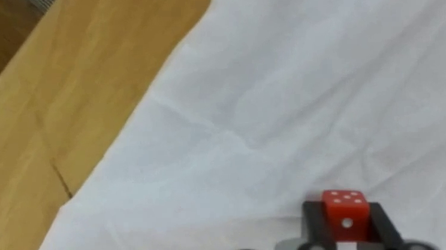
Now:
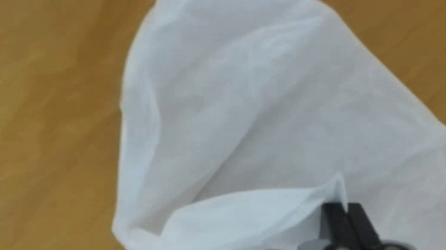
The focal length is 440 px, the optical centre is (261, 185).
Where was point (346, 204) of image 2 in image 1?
moved
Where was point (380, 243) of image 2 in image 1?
on the gripper
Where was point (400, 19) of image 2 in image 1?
out of view
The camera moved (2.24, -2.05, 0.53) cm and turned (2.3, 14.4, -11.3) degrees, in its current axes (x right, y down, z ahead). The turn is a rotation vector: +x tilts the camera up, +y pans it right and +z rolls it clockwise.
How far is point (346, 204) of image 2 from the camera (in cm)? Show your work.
Same point in image 1: it moved, so can't triangulate
Depth by eye ~ 16.5 cm
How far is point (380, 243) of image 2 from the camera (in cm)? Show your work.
Same point in image 1: it moves with the camera, so can't triangulate
Depth by eye ~ 13.4 cm
